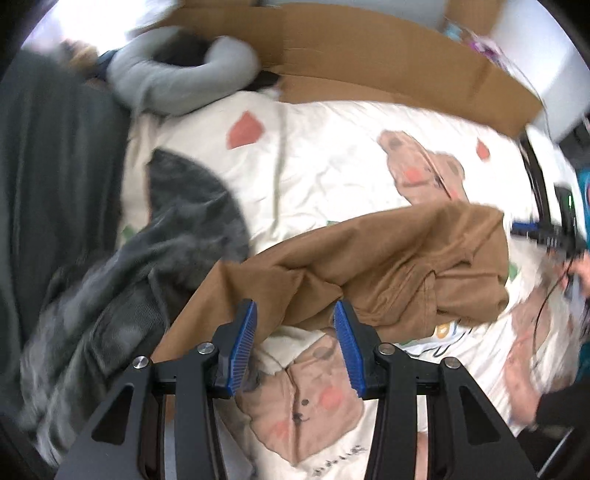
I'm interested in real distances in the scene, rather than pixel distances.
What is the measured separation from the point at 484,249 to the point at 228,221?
0.41m

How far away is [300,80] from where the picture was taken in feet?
1.46

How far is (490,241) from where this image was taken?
0.910 feet

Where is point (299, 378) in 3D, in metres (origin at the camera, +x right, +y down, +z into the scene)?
(0.006, 0.176, 0.280)

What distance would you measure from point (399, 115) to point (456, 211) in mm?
260

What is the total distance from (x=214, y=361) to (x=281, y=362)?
247mm

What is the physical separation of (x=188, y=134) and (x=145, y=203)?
13.6 centimetres

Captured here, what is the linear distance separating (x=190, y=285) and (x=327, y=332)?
0.619 ft

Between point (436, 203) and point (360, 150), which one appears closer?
point (436, 203)

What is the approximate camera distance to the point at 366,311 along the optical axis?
0.905 feet

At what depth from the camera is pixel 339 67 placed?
0.41m

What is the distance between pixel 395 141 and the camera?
1.222ft

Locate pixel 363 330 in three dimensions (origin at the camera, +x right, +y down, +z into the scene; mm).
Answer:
(27, 32, 83)

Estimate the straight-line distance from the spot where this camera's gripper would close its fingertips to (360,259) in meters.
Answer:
0.15

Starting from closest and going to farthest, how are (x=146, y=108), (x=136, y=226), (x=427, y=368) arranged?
(x=427, y=368)
(x=146, y=108)
(x=136, y=226)

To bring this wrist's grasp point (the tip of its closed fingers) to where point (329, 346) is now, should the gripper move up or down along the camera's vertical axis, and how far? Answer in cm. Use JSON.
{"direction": "down", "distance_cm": 9.8}

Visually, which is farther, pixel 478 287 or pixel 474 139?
pixel 474 139

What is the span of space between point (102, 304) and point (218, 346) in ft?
0.52

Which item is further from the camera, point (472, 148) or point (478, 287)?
point (472, 148)

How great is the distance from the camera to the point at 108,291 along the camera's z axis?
14.7cm

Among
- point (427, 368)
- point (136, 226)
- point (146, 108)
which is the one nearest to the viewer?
point (427, 368)

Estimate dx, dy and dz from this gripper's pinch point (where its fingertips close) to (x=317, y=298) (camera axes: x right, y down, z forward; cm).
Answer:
(2.5, 1.9, 12.0)

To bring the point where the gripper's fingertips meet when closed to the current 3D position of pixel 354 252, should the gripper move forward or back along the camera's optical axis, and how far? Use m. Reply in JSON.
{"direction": "forward", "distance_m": 0.127}

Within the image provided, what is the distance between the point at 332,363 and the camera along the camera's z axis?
286 mm

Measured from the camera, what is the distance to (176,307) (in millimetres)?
190

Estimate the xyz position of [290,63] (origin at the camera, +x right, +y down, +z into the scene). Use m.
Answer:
(-0.012, -0.462, 0.422)

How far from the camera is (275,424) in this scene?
26.0 centimetres
